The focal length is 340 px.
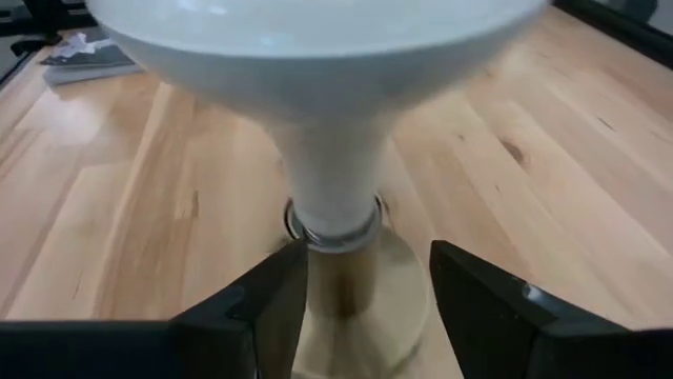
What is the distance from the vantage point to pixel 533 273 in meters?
0.198

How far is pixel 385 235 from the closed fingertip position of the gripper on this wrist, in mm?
112

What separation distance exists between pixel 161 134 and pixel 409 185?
0.753ft

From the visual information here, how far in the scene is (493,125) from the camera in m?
0.297

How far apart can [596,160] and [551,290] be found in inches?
5.25

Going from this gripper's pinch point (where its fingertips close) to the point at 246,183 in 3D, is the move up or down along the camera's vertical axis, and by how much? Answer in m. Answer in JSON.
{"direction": "up", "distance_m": 0.023}

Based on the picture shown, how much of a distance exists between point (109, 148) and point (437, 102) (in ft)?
1.001

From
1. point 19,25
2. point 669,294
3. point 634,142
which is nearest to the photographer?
point 669,294

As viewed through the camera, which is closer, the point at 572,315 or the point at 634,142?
the point at 572,315

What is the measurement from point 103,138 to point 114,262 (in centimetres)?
15.2

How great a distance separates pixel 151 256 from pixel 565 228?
10.62 inches

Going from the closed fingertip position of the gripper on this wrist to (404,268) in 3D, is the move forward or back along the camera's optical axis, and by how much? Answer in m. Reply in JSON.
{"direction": "forward", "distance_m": 0.094}

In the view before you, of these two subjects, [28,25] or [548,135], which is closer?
[548,135]

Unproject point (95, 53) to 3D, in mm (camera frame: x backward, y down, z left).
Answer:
(-420, -172, 304)

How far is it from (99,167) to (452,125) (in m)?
0.306

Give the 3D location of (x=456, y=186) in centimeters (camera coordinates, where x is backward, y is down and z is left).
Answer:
(-24.9, -0.2, -8.8)

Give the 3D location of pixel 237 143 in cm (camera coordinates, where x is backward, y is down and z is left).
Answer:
(-29.6, -4.1, 8.8)

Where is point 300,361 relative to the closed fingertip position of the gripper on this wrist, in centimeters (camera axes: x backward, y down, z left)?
(-5.8, 6.6, 2.9)

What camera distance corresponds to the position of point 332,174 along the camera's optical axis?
0.097 meters

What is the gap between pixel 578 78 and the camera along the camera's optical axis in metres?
0.345

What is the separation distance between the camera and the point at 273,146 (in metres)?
0.291

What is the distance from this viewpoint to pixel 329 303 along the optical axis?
0.537ft

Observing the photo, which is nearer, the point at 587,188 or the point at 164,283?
the point at 164,283

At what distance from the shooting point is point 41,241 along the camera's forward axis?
23.1cm

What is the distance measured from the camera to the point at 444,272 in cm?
9.3

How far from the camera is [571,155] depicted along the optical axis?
0.267 meters

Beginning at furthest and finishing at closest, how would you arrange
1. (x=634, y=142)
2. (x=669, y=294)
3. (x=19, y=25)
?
(x=19, y=25)
(x=634, y=142)
(x=669, y=294)
